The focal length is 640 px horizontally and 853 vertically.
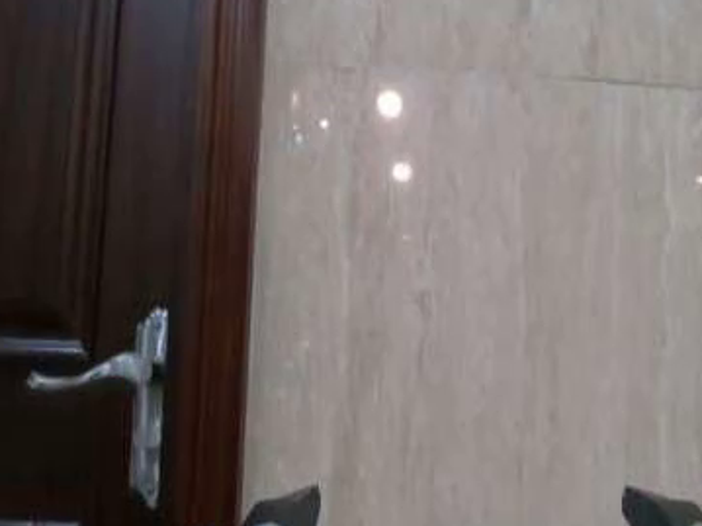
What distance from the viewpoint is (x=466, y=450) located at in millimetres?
543

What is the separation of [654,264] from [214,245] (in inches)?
15.48

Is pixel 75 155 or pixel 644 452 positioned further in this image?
pixel 75 155

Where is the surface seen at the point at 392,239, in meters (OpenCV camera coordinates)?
(0.039, -0.016, 0.570)

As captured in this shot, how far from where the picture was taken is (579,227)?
21.84 inches

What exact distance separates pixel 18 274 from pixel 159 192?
15.7cm

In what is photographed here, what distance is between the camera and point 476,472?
0.540 meters

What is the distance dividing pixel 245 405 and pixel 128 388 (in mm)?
181

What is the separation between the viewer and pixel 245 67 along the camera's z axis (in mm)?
584

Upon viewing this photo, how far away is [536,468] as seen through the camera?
53.5 cm

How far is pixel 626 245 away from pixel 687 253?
0.057 m

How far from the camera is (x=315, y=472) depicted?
0.555 metres

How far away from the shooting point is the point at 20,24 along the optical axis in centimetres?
73.9

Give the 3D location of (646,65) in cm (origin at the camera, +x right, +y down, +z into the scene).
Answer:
(27.8, -14.0, 56.5)

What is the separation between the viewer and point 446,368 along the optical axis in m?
0.553

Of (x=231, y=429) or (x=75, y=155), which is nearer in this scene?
(x=231, y=429)

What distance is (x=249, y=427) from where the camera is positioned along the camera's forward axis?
56.5cm

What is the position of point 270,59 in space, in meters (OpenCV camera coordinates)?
(-0.070, -0.139, 0.599)

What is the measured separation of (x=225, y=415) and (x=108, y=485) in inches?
7.84

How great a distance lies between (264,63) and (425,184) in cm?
16.5

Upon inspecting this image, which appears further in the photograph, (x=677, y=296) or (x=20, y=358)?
(x=20, y=358)
